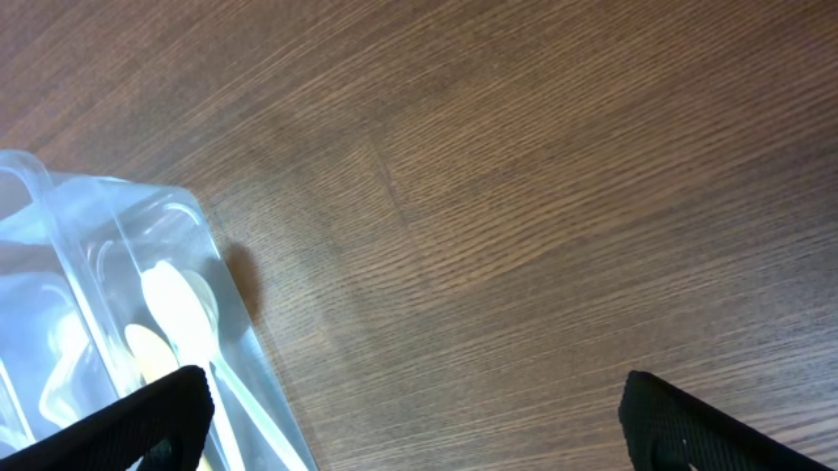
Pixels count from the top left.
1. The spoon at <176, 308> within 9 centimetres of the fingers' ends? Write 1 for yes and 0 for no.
0
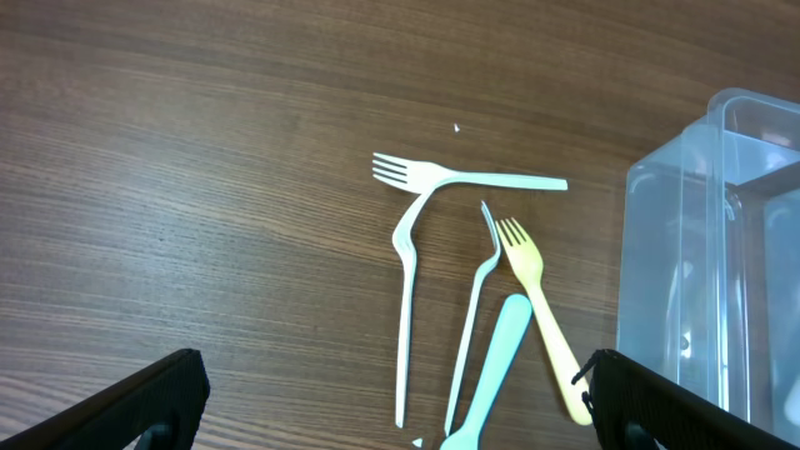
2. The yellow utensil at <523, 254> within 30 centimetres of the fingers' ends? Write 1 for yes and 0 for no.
1
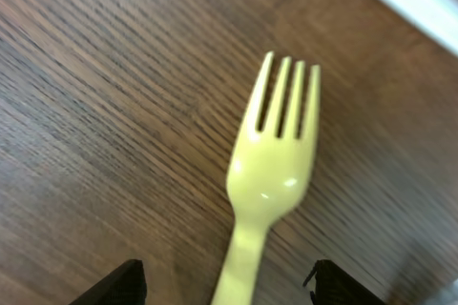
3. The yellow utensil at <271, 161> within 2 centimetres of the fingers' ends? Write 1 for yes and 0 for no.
0
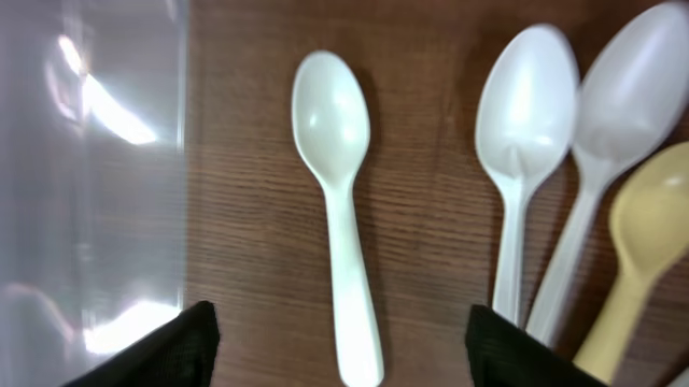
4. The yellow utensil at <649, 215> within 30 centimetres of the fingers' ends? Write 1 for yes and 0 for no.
1
